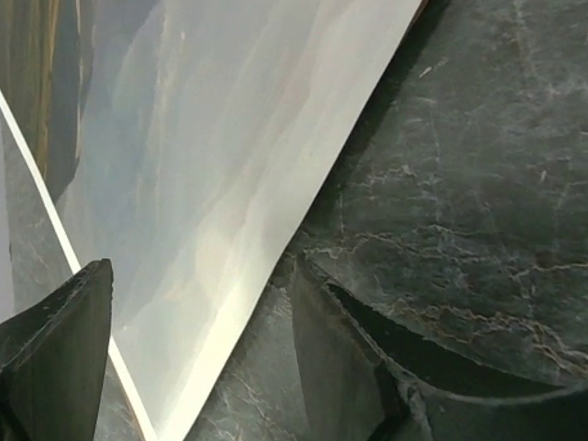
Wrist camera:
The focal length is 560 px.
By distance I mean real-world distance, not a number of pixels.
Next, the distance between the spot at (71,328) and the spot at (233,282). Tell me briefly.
Straight line: 9.7 centimetres.

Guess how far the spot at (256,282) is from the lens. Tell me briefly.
About 18.2 centimetres.

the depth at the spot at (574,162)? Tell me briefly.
10.9 centimetres from the camera.

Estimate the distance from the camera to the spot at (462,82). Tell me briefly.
That's 12.2 centimetres.

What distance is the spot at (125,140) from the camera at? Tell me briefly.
It's about 24.3 centimetres away.

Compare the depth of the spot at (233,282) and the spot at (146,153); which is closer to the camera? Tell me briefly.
It's the spot at (233,282).

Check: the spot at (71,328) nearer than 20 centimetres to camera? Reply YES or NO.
YES

